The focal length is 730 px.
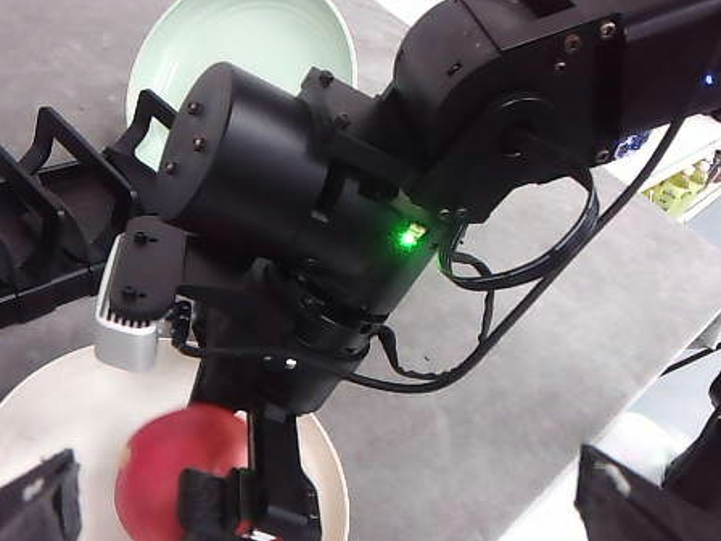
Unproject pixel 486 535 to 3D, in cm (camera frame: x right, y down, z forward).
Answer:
(8.2, 17.3, 47.8)

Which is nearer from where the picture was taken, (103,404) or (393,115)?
(393,115)

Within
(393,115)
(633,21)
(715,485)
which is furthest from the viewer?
(715,485)

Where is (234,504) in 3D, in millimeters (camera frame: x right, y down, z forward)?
(-53, 97, 300)

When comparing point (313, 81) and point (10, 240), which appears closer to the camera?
point (313, 81)

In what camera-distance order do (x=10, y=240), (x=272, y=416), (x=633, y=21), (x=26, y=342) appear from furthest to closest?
(x=10, y=240), (x=26, y=342), (x=272, y=416), (x=633, y=21)

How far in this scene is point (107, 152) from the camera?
596 mm

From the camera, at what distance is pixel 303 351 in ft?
0.975

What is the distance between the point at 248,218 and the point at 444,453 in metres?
0.317

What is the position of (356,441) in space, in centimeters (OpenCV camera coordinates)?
(-0.3, 11.7, 49.4)

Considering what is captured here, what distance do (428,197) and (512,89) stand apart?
46mm

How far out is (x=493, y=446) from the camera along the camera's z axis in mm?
539

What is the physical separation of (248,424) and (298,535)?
5.7 centimetres

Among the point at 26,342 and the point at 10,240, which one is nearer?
the point at 26,342

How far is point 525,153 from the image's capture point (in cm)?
24.9

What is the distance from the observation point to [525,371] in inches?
24.33

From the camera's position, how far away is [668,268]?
85.3 cm

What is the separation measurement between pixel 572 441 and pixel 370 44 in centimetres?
65.6

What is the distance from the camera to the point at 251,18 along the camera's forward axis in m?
0.610

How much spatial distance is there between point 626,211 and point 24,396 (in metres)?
0.746

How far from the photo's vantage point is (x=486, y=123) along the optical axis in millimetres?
237

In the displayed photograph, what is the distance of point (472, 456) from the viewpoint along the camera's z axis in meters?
0.524

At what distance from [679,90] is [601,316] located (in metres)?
0.503
